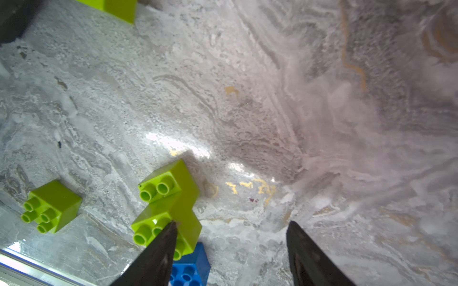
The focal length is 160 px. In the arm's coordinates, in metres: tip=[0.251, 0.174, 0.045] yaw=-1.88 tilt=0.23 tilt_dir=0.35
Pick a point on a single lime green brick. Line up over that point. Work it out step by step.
Single lime green brick: pixel (50, 206)
Spot straight below the gripper: (236, 193)
Offset right in the image ≈ -0.162 m
Offset up in the image ≈ -0.017 m
Image right, in the arm's axes = (cos(yaw), sin(yaw)) = (cos(-1.88), sin(-1.88)) = (-0.304, -0.953)
Image up, in the arm's axes = (-sin(yaw), cos(yaw)) = (0.953, -0.304)
Move = offset right × image right + offset up × image up = -0.162 × (-0.304, -0.953) + (-0.017) × (0.953, -0.304) = (0.033, 0.160) m
Goal = tip + move = (0.251, 0.174) + (0.033, 0.160) = (0.284, 0.334) m
Length of the move = √(0.033² + 0.160²) = 0.163 m
Lined up already (within 0.02 m)? 0.163 ≥ 0.02, so no
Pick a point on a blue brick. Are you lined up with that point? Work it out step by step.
Blue brick: pixel (190, 270)
Spot straight below the gripper: (236, 193)
Offset right in the image ≈ -0.036 m
Offset up in the image ≈ -0.062 m
Image right, in the arm's axes = (cos(yaw), sin(yaw)) = (cos(-1.88), sin(-1.88)) = (-0.304, -0.953)
Image up, in the arm's axes = (-sin(yaw), cos(yaw)) = (0.953, -0.304)
Move = offset right × image right + offset up × image up = -0.036 × (-0.304, -0.953) + (-0.062) × (0.953, -0.304) = (-0.048, 0.053) m
Goal = tip + move = (0.251, 0.174) + (-0.048, 0.053) = (0.203, 0.227) m
Length of the move = √((-0.048)² + 0.053²) = 0.072 m
Lined up (within 0.02 m)? 0.072 ≥ 0.02, so no
